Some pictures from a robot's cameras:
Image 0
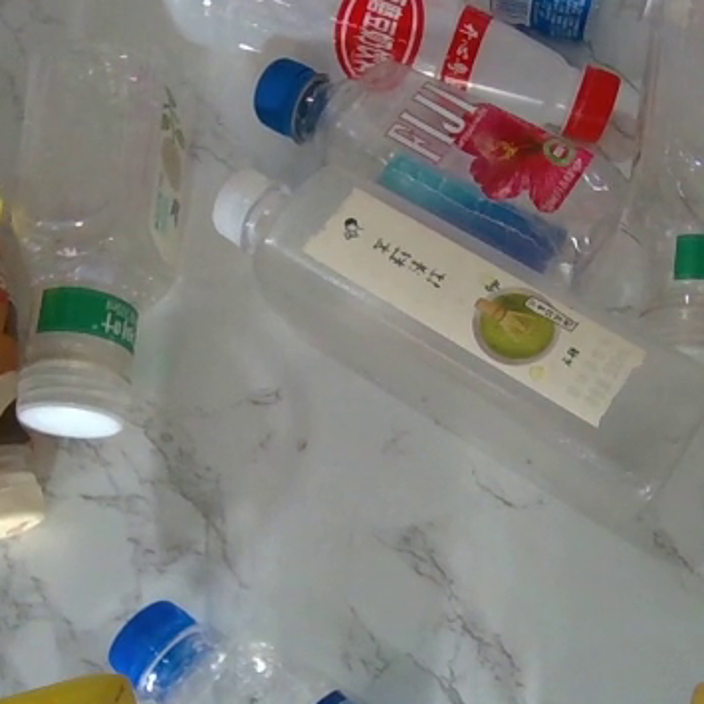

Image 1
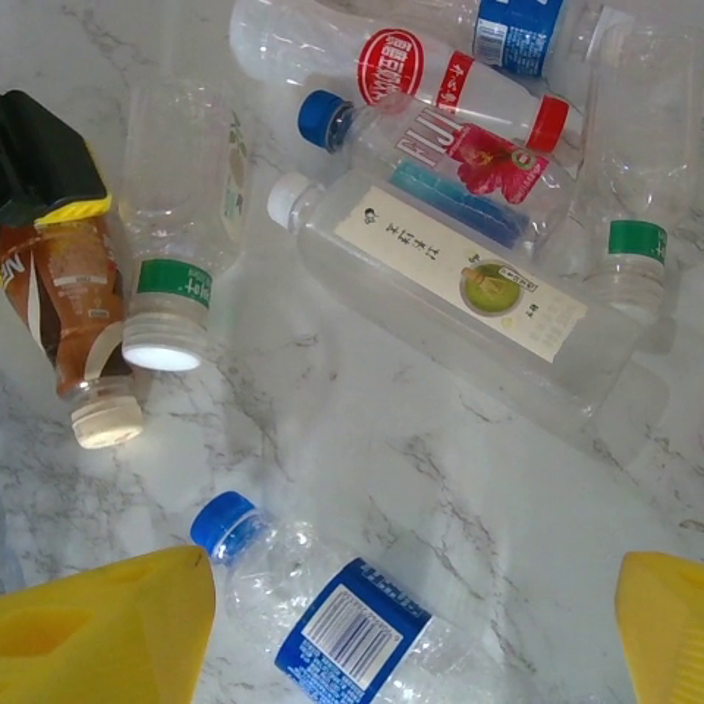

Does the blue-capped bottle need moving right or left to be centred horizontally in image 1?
Left.
